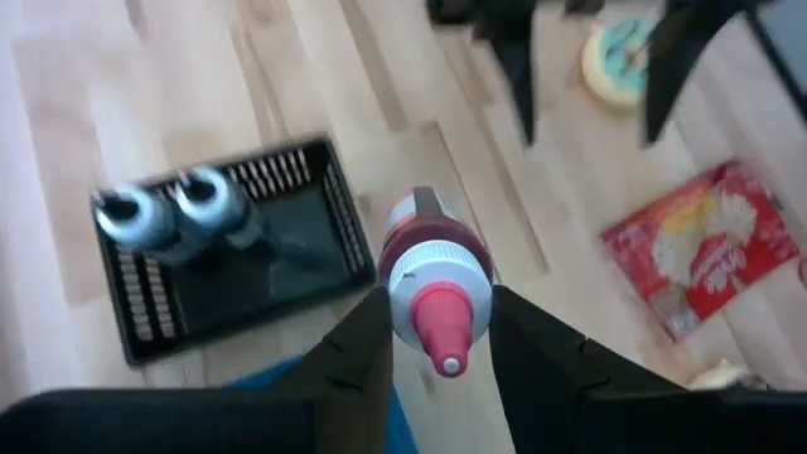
If I'm looking into the lens and want the red food packet at (701,244) moved next to the bottle at (139,218), do I move it to my left or right?
right
Suppose a depth sensor read the bottle at (139,218) as exactly as far away as the red food packet at (701,244), and the reading for the red food packet at (701,244) was accurate. Was the reading for the bottle at (139,218) too high or too low?
too high
Is it false that the bottle at (139,218) is bigger than the red food packet at (701,244) in real life?
yes
If this photo were printed on thin paper, held up to a light and viewed from the back, on which side would the bottle at (139,218) be: right or left?
right
Suppose a leash fixed at the camera lets a toy go as far as the red food packet at (701,244) at most. Could the toy get to the bottle at (139,218)?
yes
Suppose a drawer is sized exactly for the red food packet at (701,244). Could the bottle at (139,218) go in it?
yes
